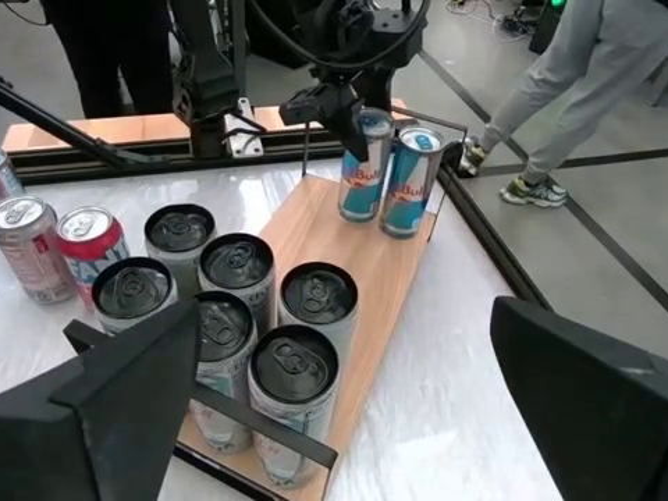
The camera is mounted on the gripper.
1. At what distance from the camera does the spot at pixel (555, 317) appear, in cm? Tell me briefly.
The spot at pixel (555, 317) lies at roughly 9.2cm from the camera.
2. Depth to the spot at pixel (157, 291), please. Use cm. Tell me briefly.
Seen from the camera, the spot at pixel (157, 291) lies at a depth of 29.5cm.
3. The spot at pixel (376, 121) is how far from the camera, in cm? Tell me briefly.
The spot at pixel (376, 121) has a depth from the camera of 50.1cm.
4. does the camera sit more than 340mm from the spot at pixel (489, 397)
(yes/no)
yes
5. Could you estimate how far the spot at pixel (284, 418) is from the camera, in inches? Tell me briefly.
The depth of the spot at pixel (284, 418) is 10.4in.
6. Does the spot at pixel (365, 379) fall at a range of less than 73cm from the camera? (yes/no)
yes
